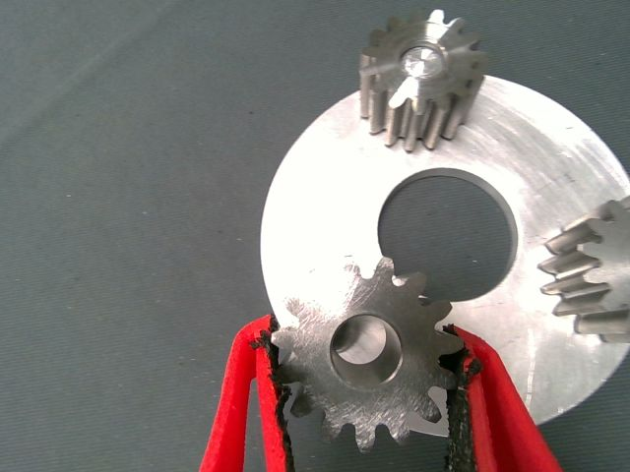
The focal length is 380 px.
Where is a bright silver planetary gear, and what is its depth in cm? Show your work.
Pixel: (420, 71)
Opposite edges: (361, 55), (472, 102)
Span in the image = √((472 - 361)² + (102 - 55)²) = 121 px
Real span ≈ 4.2 cm
Depth = focal length · real span / span in the image = 380 · 4.2 / 121 = 13.2 cm
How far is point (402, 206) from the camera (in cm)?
14.6
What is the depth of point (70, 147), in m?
0.17
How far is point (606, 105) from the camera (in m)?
0.15
